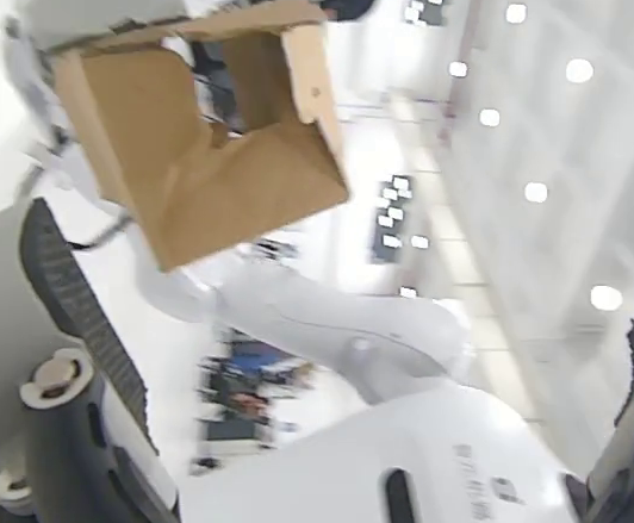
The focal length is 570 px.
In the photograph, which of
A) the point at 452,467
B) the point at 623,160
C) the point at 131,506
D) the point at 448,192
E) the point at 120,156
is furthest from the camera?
the point at 448,192

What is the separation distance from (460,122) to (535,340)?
338.2cm

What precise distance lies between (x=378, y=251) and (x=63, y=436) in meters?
7.65

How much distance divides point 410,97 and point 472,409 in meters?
8.52

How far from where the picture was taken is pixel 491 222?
7.74 m

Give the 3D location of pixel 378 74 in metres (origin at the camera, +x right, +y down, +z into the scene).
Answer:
(0.899, -2.749, 8.208)

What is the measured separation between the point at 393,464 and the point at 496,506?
0.08 metres

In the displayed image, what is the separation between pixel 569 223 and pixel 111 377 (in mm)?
7199

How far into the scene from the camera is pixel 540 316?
7.08m

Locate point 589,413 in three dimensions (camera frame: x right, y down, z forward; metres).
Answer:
(3.131, 1.768, 6.387)

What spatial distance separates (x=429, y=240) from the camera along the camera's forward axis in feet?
25.42

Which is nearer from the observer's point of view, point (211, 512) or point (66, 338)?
point (66, 338)

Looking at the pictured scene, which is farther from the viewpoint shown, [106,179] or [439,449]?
[439,449]

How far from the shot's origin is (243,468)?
0.51m

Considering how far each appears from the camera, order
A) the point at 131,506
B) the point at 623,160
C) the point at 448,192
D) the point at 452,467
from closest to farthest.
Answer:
the point at 131,506 < the point at 452,467 < the point at 623,160 < the point at 448,192

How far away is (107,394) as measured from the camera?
85mm

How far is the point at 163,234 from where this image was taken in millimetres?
205

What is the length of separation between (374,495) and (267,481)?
9.2 centimetres

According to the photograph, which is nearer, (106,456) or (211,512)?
(106,456)

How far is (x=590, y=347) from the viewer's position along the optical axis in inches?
261.61

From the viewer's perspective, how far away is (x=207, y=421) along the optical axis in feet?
22.30

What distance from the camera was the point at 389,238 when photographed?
7720 millimetres

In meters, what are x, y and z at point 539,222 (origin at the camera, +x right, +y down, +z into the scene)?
(2.849, -0.496, 7.079)
